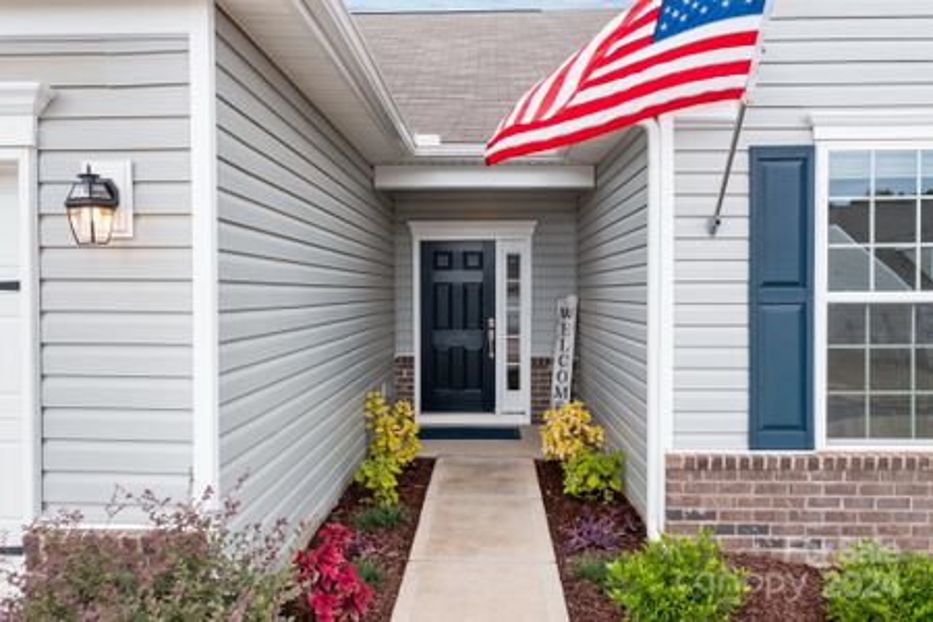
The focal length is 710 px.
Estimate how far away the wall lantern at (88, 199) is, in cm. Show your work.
Opposite edges: (89, 164), (89, 245)
Actual span ≈ 30.5 cm
Span in pixels = 245 - 164 = 81 px
Depth = focal length × actual span / span in pixels = 710 × 30.5 / 81 = 267.3 cm
